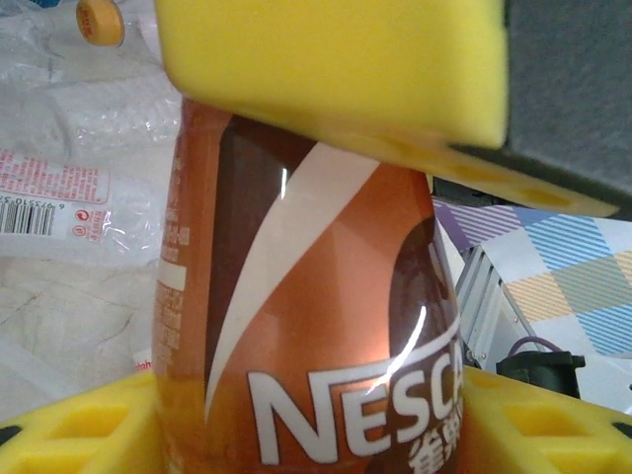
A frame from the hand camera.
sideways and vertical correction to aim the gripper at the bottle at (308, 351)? 0.1 cm to the left, then 3.3 cm up
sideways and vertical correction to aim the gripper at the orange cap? 14.6 cm to the left, then 9.2 cm up
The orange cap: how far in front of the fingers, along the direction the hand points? 23.8 cm
